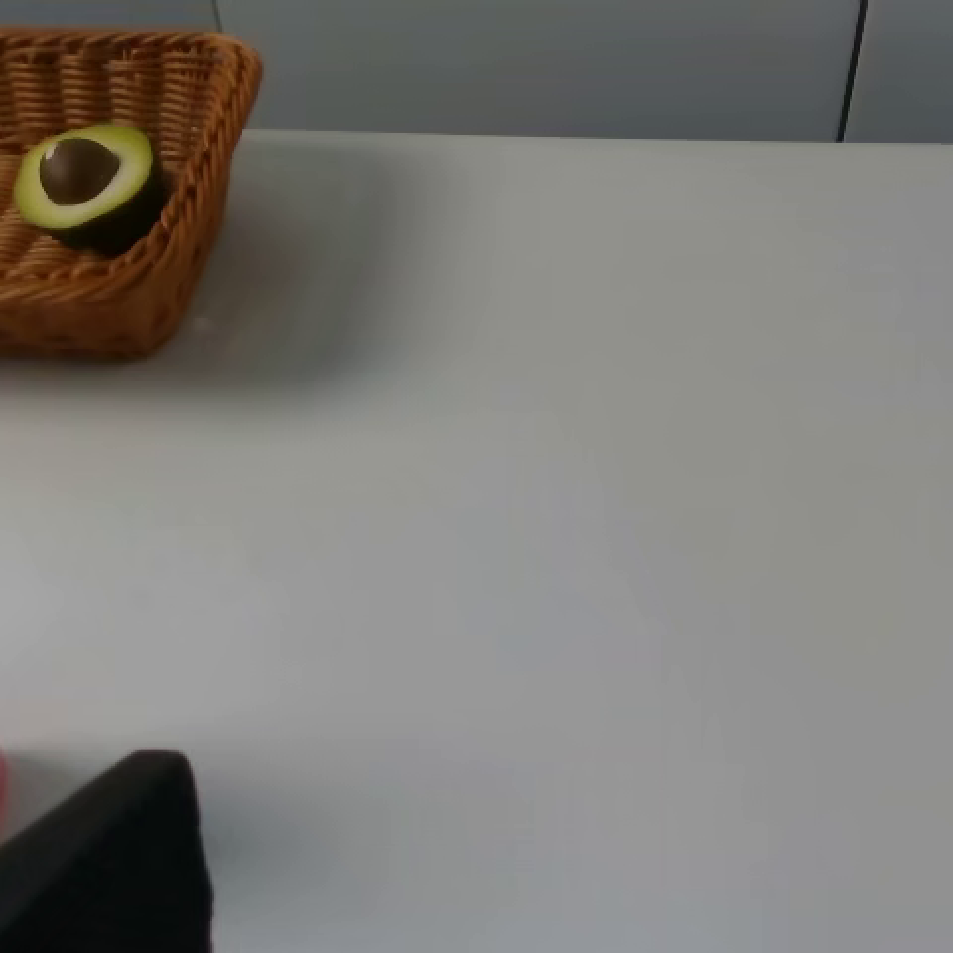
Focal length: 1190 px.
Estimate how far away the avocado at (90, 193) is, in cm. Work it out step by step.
Physical span ≈ 5.7 cm
Opposite edges: (90, 128), (90, 249)
Apparent span = 249 − 128 = 121 px
Distance = focal length × physical span ÷ apparent span = 1190 × 5.7 ÷ 121 = 56.1 cm
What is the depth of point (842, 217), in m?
0.620
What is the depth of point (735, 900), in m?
0.381
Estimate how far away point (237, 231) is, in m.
0.599
